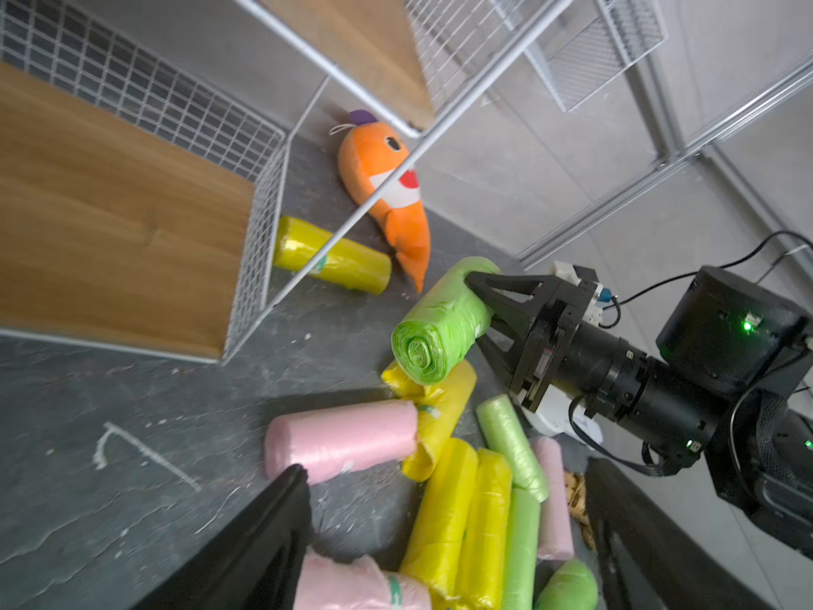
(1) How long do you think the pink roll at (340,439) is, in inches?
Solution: I'd say 5.1 inches.
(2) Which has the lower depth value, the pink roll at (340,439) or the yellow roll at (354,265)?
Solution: Closer: the pink roll
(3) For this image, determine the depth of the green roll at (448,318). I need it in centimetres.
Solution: Maybe 23.9 centimetres.
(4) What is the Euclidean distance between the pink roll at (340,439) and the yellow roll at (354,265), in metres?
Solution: It comes to 0.179 metres.
